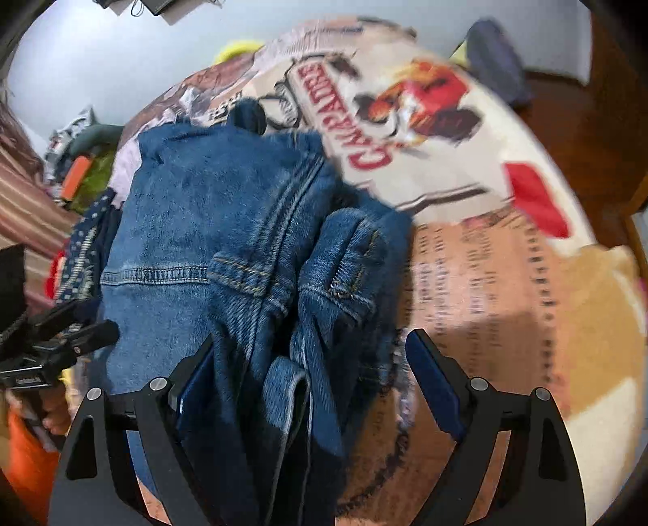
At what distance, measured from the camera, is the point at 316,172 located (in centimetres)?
14.5

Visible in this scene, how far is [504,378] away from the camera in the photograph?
4.02 inches

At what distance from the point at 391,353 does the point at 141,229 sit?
190mm

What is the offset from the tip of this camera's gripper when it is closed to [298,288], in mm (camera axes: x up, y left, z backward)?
(28, 9, 21)

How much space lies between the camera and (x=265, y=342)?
4.02 inches

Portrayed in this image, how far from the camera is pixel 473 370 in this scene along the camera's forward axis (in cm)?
11.4

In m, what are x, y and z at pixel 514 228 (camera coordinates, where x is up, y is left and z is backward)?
(0.028, -0.139, -0.132)

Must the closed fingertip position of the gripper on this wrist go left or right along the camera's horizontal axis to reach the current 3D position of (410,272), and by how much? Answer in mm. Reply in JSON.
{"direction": "right", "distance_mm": 59}

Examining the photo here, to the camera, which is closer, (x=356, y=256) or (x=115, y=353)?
(x=356, y=256)

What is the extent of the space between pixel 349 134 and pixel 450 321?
8.25 inches

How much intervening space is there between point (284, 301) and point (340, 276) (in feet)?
0.089

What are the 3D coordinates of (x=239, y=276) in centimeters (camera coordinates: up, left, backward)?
(-0.3, 3.3, -10.5)

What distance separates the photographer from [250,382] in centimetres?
9.8

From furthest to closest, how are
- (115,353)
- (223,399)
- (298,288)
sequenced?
(115,353), (298,288), (223,399)

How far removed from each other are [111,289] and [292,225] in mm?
156

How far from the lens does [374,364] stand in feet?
0.416

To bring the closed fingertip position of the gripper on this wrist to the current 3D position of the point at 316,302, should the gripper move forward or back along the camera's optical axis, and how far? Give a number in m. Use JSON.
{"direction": "back", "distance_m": 0.032}

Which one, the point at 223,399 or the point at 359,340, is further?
the point at 359,340

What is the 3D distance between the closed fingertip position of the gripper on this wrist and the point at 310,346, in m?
0.033

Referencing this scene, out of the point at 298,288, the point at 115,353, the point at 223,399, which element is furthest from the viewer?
the point at 115,353

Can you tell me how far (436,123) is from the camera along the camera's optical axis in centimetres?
22.2

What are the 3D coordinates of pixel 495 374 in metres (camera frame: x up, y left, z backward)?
(-0.061, -0.103, -0.106)

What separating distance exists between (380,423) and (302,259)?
4.33 inches

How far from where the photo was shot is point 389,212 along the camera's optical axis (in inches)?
5.99

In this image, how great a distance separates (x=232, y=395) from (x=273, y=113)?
1.037 ft

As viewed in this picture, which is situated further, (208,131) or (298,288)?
(208,131)

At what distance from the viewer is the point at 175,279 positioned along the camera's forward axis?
0.132 m
